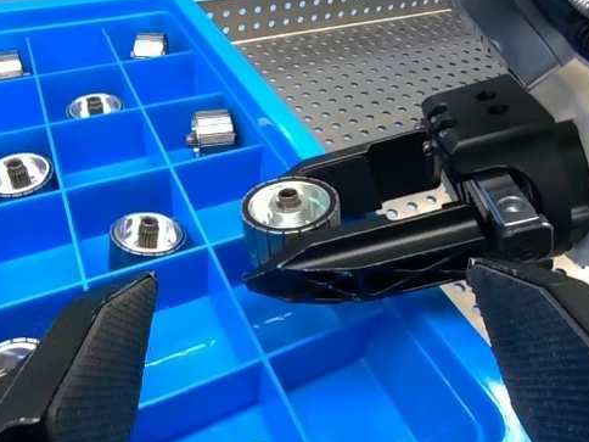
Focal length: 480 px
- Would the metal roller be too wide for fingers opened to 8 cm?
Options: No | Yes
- No
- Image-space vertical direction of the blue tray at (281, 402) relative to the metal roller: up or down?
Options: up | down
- down
